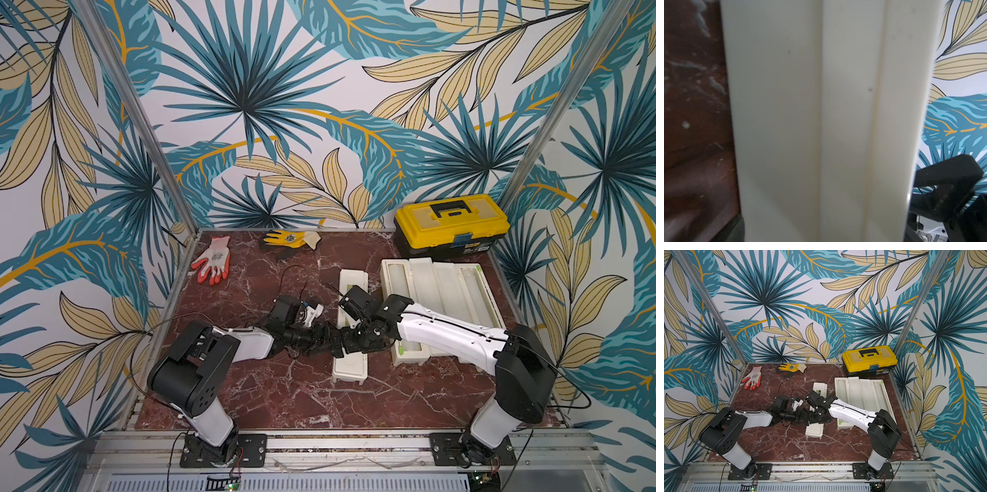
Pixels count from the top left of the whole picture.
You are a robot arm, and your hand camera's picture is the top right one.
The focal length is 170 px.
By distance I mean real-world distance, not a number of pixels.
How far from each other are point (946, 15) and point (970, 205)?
58.7cm

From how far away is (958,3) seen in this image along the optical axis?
527mm

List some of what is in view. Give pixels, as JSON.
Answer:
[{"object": "dispenser", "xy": [807, 104]}]

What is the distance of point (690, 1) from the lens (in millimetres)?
64

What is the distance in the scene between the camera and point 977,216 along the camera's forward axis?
138mm

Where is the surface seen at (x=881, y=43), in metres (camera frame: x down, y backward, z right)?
(-0.022, -0.054, 0.017)

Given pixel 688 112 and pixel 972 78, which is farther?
pixel 972 78

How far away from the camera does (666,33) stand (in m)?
0.059

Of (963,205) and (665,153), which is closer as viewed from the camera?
(665,153)

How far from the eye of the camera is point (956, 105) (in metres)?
0.600

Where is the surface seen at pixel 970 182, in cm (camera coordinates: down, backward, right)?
(4.1, -12.8, 10.1)

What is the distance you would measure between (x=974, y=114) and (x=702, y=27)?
2.425 ft

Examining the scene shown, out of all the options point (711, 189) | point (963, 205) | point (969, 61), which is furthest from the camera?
point (969, 61)

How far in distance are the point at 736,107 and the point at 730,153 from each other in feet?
0.089

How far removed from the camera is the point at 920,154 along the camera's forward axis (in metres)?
0.697

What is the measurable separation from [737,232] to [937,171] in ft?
0.453

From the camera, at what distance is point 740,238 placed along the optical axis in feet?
0.282

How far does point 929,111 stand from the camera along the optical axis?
0.639 meters
